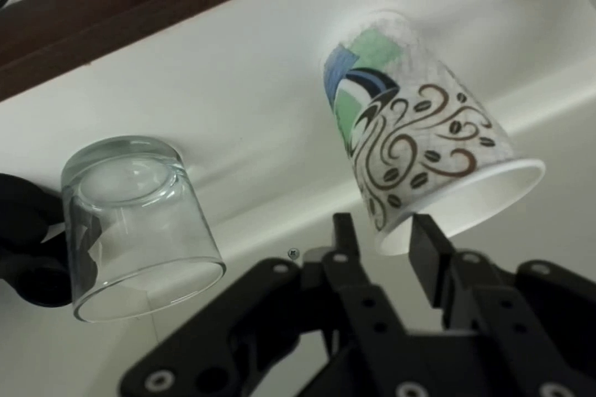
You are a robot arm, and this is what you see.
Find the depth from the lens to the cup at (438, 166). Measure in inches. That's 6.7 inches.
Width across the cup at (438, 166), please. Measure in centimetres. 7.0 centimetres
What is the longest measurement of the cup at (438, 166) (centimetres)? around 12.5 centimetres
